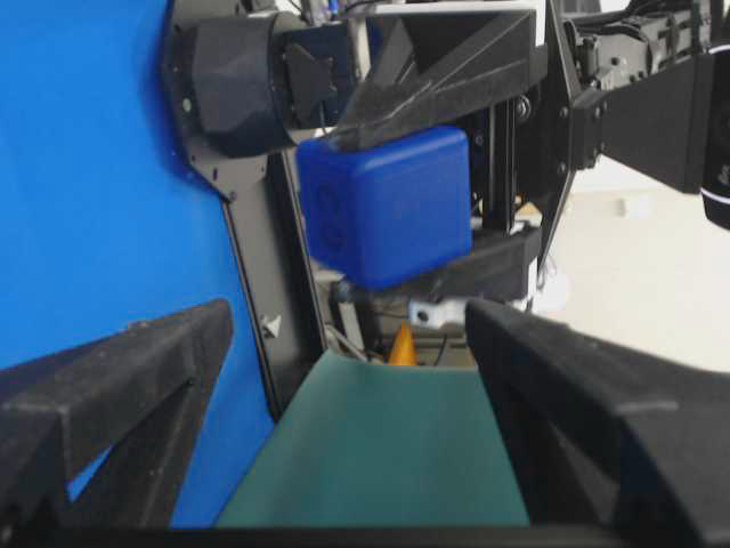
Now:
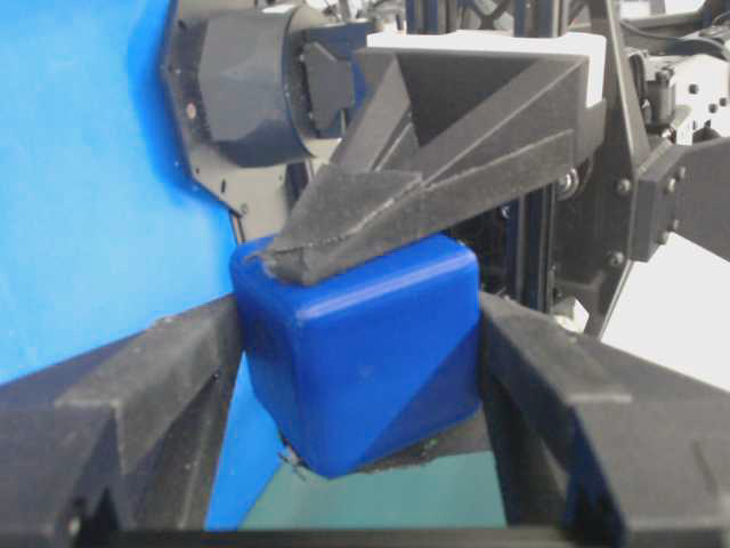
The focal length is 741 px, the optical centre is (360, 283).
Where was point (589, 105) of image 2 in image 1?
[536, 45]
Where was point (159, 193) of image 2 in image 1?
[160, 179]
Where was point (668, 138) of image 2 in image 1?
[595, 87]
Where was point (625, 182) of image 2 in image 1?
[564, 109]
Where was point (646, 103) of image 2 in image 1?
[578, 64]
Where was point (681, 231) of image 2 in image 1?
[607, 151]
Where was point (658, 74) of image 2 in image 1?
[585, 40]
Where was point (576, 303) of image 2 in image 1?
[536, 207]
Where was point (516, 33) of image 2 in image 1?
[486, 1]
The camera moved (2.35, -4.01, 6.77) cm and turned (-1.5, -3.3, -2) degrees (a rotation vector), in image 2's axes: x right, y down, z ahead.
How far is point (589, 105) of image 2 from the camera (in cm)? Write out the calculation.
Match in image 1: (536, 45)
Lens distortion: small
Corrected for the turn = (536, 45) rotated by (1.5, 3.3, 2) degrees = (592, 27)
Disparity in y = 27 - 105 = -78 px
Pixels from centre = 27 - 283 = -256 px
Depth = (focal length * move down - pixels from centre * move ahead) / disparity = (741 * (-4.01) - (-256) * 6.77) / (-78) = (-2971.41 - (-1733.12)) / (-78) = -1238.29 / (-78) = 15.9 cm
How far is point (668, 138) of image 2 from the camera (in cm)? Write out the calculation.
Match in image 1: (595, 87)
Lens distortion: small
Corrected for the turn = (595, 87) rotated by (1.5, 3.3, 2) degrees = (652, 71)
Disparity in y = 71 - 138 = -67 px
Pixels from centre = 71 - 283 = -212 px
Depth = (focal length * move down - pixels from centre * move ahead) / disparity = (741 * (-4.01) - (-212) * 6.77) / (-67) = (-2971.41 - (-1435.24)) / (-67) = -1536.17 / (-67) = 22.9 cm
